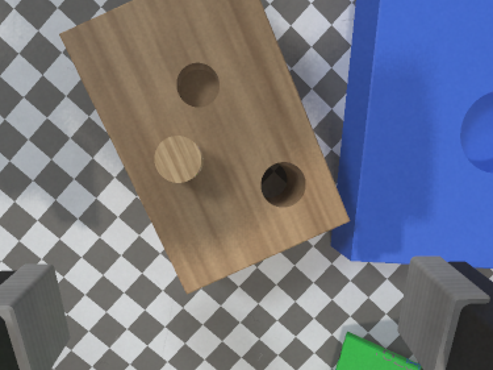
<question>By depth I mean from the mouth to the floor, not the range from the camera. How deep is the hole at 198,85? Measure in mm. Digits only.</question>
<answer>6</answer>
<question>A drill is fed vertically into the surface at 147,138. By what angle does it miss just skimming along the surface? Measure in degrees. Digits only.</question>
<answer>90</answer>
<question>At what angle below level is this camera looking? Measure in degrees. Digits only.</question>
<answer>84</answer>
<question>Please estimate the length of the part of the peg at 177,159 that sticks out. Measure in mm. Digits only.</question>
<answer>10</answer>
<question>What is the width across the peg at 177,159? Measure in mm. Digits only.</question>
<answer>12</answer>
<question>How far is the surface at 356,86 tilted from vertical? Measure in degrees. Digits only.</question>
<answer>0</answer>
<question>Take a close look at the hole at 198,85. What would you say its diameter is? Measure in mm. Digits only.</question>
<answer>12</answer>
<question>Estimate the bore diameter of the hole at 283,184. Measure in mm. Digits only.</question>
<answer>13</answer>
